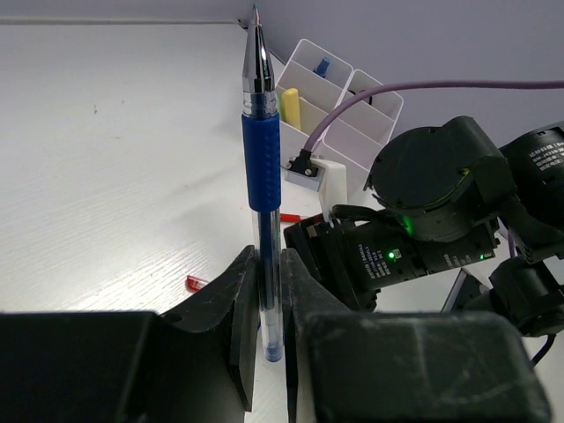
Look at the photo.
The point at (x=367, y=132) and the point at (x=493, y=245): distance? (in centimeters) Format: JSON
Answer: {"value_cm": 35.8}
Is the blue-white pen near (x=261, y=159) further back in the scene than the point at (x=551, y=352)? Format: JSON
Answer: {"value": false}
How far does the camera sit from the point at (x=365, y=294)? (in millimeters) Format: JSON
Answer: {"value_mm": 272}
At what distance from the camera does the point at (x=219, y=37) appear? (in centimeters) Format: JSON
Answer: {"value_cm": 71.7}
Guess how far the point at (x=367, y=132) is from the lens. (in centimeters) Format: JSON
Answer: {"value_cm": 55.3}
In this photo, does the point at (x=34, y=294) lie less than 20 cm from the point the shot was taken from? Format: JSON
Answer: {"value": false}
